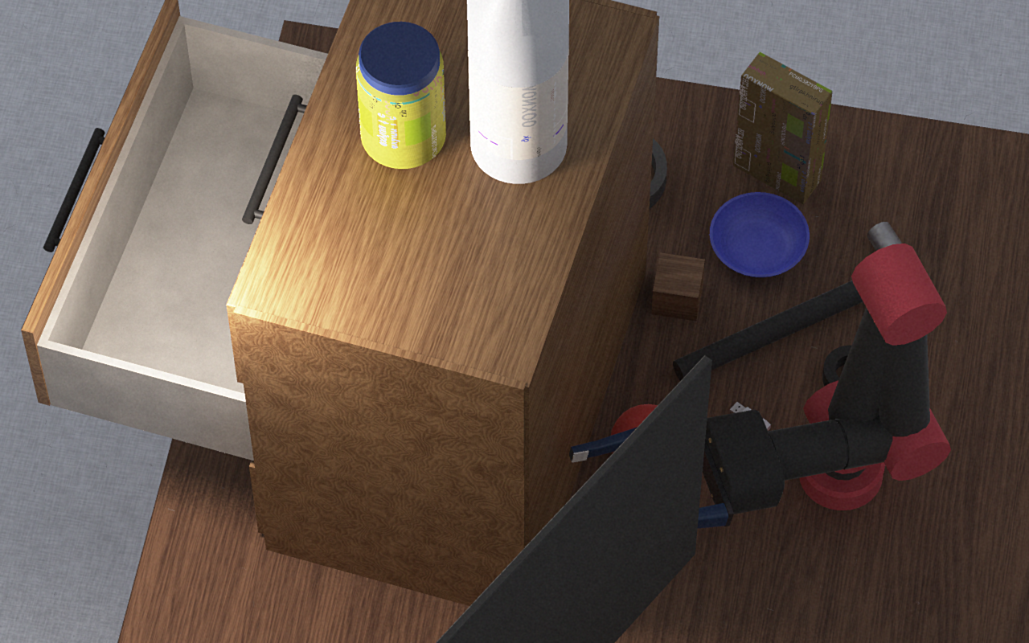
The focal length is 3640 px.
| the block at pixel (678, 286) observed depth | 373 centimetres |
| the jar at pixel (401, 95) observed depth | 321 centimetres |
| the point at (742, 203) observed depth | 382 centimetres |
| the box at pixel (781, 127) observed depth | 374 centimetres |
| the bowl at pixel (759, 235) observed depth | 381 centimetres |
